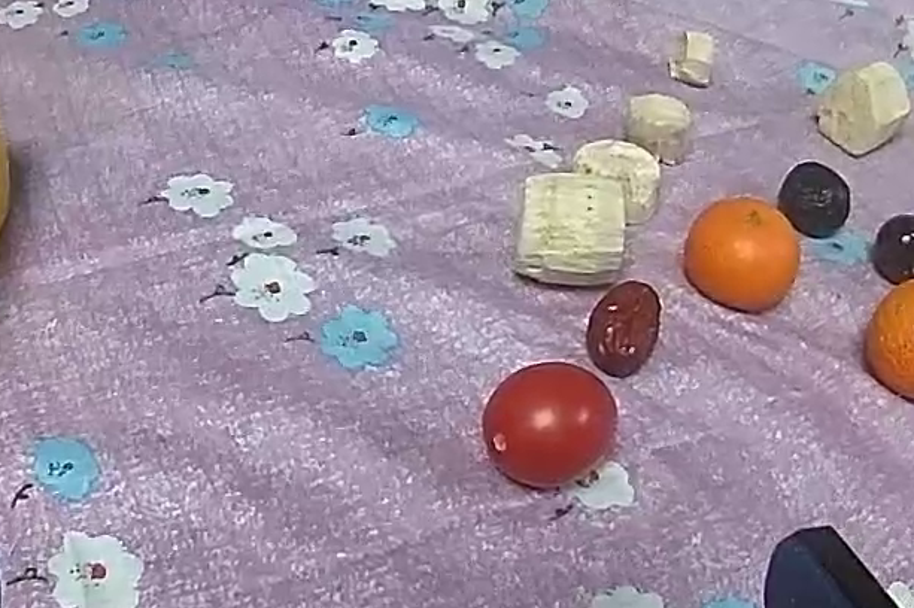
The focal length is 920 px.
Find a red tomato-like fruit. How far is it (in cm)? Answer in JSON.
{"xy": [553, 412], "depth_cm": 19.3}
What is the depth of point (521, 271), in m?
0.251
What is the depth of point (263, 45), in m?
0.347
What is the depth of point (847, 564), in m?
0.091
